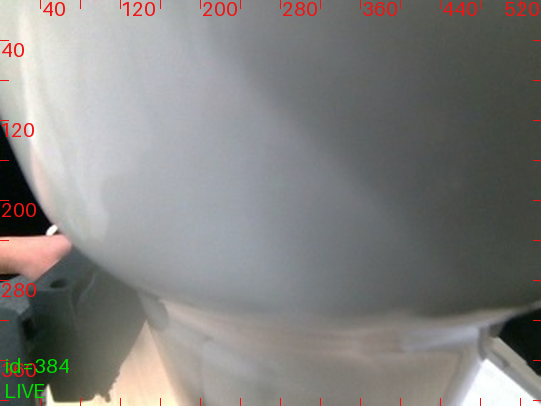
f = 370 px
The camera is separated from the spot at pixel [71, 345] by 3 in.
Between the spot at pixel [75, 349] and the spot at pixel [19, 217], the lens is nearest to the spot at pixel [75, 349].
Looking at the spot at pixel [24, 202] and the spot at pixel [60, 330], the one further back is the spot at pixel [24, 202].
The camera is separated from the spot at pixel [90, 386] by 3 in.
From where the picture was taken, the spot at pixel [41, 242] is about 17 in away.
